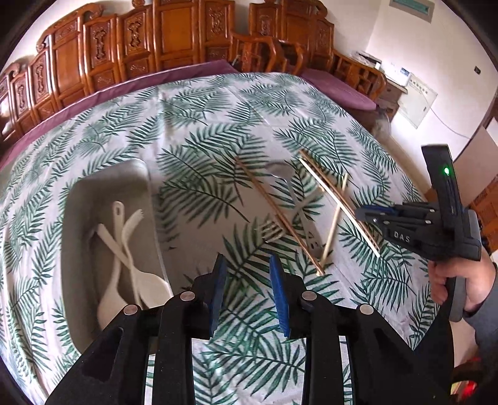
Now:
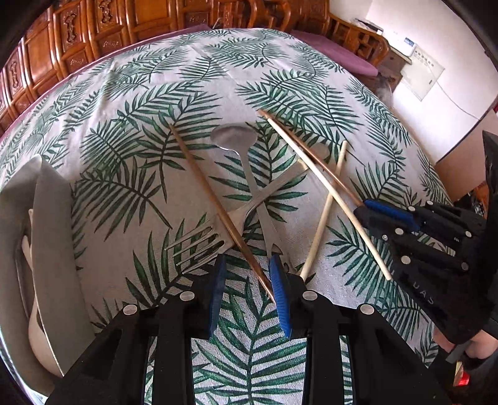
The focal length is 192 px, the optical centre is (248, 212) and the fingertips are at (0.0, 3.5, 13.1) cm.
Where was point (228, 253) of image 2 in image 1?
[284, 236]
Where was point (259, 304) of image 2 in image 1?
[304, 265]
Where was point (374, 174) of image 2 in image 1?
[366, 194]
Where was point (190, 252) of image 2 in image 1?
[262, 235]
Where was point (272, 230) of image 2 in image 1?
[307, 224]
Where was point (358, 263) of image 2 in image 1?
[357, 246]
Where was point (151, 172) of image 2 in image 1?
[228, 187]
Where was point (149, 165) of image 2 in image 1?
[226, 183]
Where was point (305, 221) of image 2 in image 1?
[324, 221]
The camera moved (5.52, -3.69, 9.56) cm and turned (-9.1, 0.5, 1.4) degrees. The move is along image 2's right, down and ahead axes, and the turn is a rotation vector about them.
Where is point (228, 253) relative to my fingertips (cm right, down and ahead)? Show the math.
Match in image 1: (284, 236)
Lens distortion: small
With the camera's turn undone = (284, 236) rotated by (9.1, -0.5, -1.4) degrees = (282, 205)
Parallax in x = 282 - 228 = 54 px
Pixels from centre = 282 - 248 = 34 px
Depth = (focal length * move right - pixels from centre * move ahead) / parallax = (192 * 5.52 - 34 * 9.56) / 54 = (1059.84 - 325.04) / 54 = 734.8 / 54 = 13.6 cm
Right of the camera = (x - centre x) * depth / focal length = (228 - 248) * 13.6 / 192 = -1.4 cm
Down from the camera = (y - centre y) * depth / focal length = (253 - 212) * 13.6 / 192 = 2.9 cm
Offset = (right, down, depth) - fingertips = (-1.4, 2.9, 13.6) - (0.0, 3.5, 13.1) = (-1.4, -0.6, 0.5) cm
Is that point where the fingertips would close? maybe
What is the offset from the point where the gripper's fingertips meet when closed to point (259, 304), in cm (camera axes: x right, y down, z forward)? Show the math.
Match in image 1: (304, 265)
Lens distortion: small
With the camera's turn undone = (304, 265) rotated by (9.1, -0.5, -1.4) degrees = (301, 232)
Parallax in y = 232 - 304 = -72 px
Pixels from centre = 232 - 212 = 20 px
Depth = (focal length * move down - pixels from centre * move ahead) / parallax = (192 * (-3.69) - 20 * 9.56) / (-72) = (-708.48 - 191.2) / (-72) = -899.68 / (-72) = 12.5 cm
Right of the camera ~ 0.8 cm
Down from the camera ~ 6.6 cm
Offset = (right, down, depth) - fingertips = (0.8, 6.6, 12.5) - (0.0, 3.5, 13.1) = (0.8, 3.1, -0.6) cm
Is that point where the fingertips would close? no
